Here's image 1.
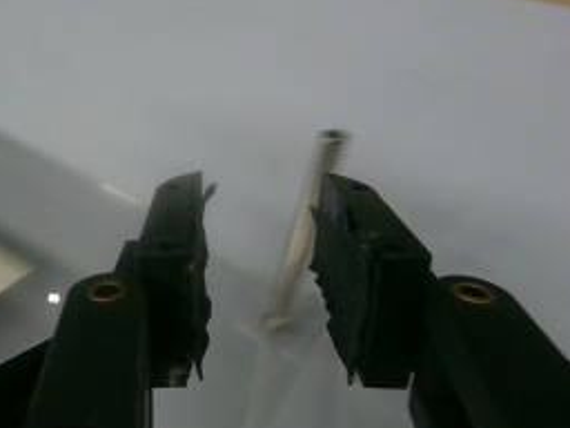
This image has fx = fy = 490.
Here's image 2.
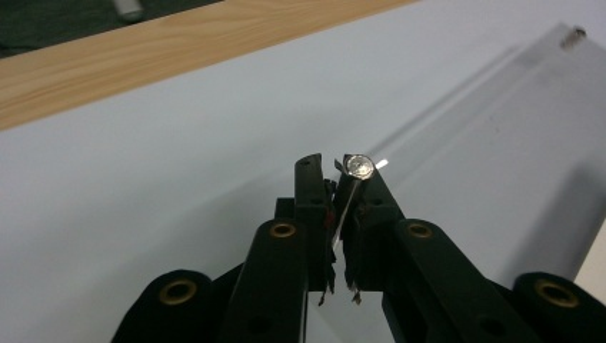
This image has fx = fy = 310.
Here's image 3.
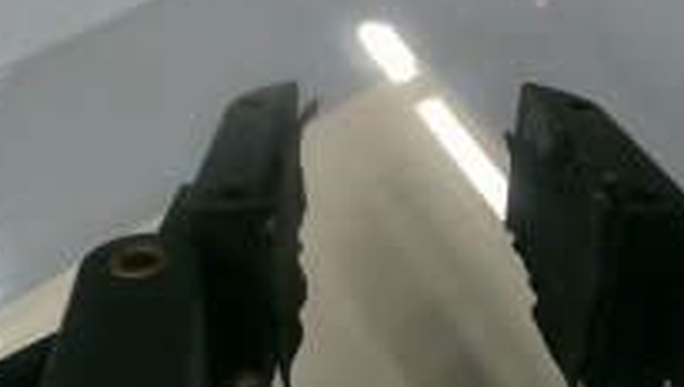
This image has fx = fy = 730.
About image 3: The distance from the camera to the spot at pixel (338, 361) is 5.6 inches.
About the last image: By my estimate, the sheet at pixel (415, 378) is 5.5 inches from the camera.
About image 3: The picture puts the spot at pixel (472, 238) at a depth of 6.0 inches.
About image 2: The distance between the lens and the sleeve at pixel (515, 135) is 7.5 inches.
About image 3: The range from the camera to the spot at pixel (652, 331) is 3.0 inches.
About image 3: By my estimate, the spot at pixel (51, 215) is 6.3 inches from the camera.
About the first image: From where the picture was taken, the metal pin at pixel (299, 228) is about 7.0 inches away.
